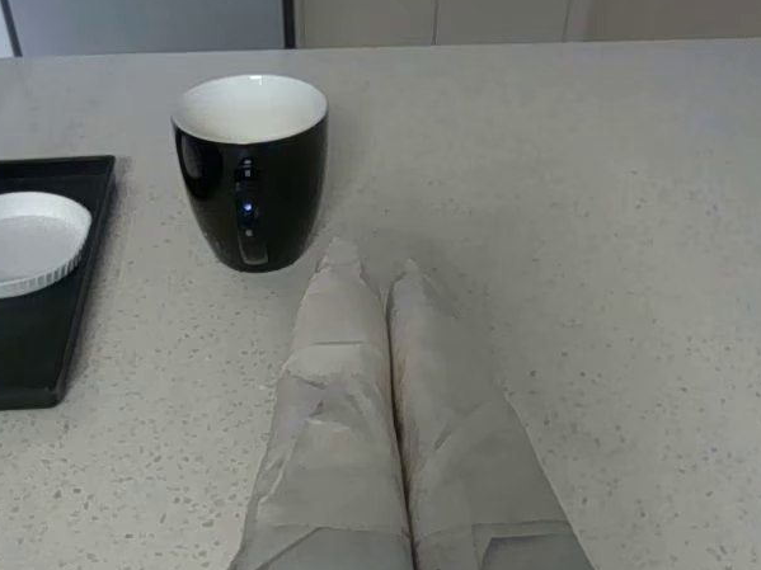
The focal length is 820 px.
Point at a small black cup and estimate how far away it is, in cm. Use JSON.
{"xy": [249, 118], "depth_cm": 50.2}
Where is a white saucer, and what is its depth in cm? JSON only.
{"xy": [6, 245], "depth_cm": 51.9}
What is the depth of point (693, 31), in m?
1.427
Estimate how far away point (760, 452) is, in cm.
38.9
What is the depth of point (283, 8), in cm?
182.6
